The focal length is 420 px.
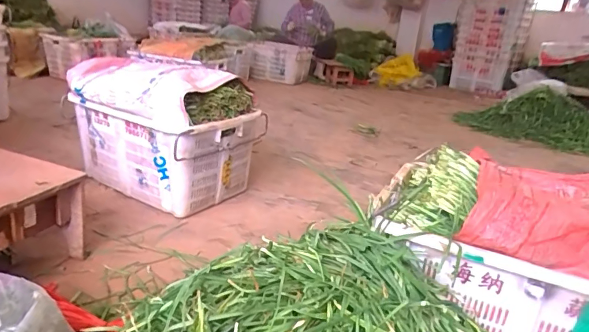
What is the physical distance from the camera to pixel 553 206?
78.8 cm

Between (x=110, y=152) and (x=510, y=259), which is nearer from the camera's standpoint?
(x=510, y=259)

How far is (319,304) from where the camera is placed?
76.9cm

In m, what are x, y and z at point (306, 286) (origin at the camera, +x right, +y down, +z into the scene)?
(0.023, 0.223, 0.786)

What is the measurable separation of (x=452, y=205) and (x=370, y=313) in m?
0.28

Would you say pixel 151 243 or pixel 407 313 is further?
pixel 151 243

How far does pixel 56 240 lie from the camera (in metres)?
1.43

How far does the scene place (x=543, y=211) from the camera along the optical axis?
76.1 cm

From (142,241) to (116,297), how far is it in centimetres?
27.8

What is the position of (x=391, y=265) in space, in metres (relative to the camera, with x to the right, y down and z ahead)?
(0.174, 0.179, 0.763)

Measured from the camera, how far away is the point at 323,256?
0.83m

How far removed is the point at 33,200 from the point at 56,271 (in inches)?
9.95

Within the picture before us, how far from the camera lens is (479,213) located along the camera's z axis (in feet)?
2.53

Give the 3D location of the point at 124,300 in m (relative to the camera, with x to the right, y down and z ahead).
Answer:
(-0.461, 0.364, 1.151)

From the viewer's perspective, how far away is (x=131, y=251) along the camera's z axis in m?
1.36

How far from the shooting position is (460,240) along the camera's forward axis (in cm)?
79.5

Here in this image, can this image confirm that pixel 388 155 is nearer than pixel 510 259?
No

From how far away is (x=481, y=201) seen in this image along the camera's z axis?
0.78 m

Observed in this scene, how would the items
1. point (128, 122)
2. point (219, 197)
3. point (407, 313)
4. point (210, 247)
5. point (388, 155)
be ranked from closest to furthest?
point (407, 313) < point (210, 247) < point (128, 122) < point (219, 197) < point (388, 155)

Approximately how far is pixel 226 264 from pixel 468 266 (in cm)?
46.8

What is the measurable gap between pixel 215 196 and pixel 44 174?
26.23 inches

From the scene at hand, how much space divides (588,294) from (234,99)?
49.91 inches

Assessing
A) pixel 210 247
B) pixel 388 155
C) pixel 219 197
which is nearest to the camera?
pixel 210 247
